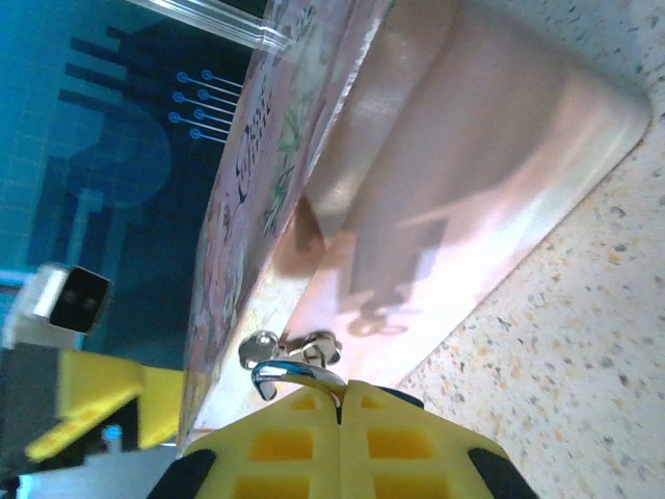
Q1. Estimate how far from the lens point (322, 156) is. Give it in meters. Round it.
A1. Somewhere near 0.10m.

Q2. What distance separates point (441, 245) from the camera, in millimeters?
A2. That's 125mm.

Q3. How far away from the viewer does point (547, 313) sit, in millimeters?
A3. Close to 129mm.

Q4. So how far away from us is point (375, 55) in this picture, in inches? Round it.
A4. Roughly 3in from the viewpoint.

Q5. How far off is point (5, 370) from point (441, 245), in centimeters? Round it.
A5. Roughly 23cm in a straight line.

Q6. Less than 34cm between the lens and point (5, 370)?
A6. yes

